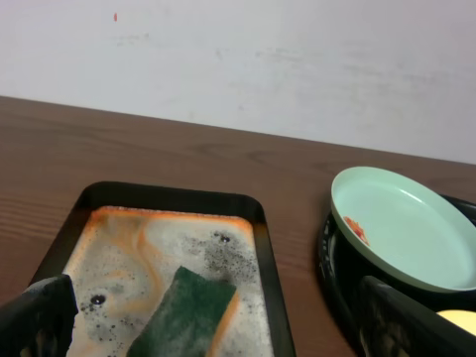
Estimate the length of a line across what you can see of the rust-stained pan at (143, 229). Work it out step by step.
Actual size ≈ 20.5 cm
Edges: (38, 268), (276, 270)
Size in pixels = sqrt((276 - 38)^2 + (270 - 268)^2) = 238 px
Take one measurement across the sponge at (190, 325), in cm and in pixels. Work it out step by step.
Actual size ≈ 4.5 cm
Edges: (157, 309), (213, 337)
Size in pixels = sqrt((213 - 157)^2 + (337 - 309)^2) = 63 px
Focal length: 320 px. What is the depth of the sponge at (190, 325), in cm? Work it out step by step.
Depth = focal length * actual size / size in pixels = 320 * 4.5 / 63 = 22.9 cm
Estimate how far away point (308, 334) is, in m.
0.269
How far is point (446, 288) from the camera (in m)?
0.301
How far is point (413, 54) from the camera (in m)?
0.524
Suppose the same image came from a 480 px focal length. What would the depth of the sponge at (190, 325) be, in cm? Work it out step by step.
Depth = focal length * actual size / size in pixels = 480 * 4.5 / 63 = 34.3 cm
